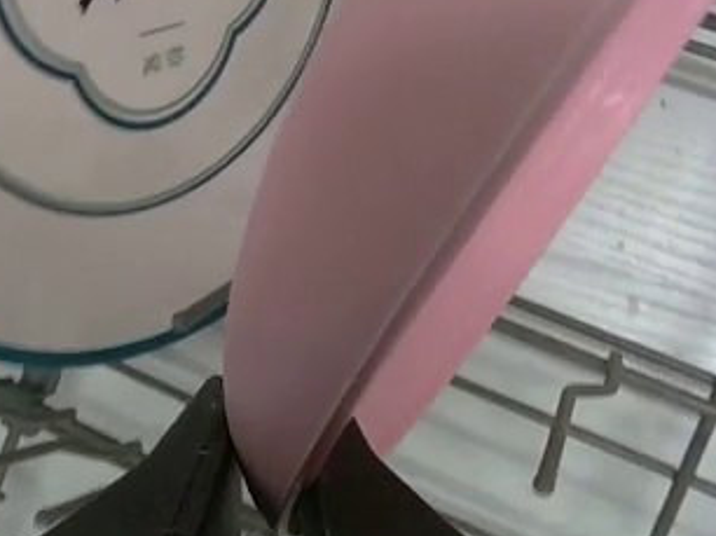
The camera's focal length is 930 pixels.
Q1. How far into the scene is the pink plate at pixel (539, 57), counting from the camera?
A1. 78 mm

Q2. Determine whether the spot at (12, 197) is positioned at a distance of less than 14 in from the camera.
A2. yes

